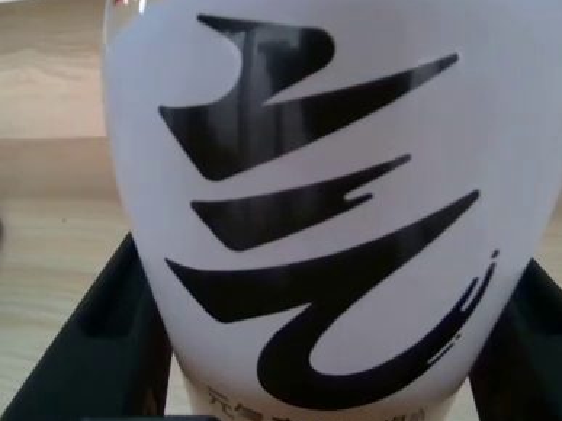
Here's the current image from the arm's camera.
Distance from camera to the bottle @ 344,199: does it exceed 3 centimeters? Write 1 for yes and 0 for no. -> 1
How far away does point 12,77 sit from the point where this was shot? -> Roughly 50.0 centimeters from the viewpoint.
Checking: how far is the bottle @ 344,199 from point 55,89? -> Around 51.4 centimeters.
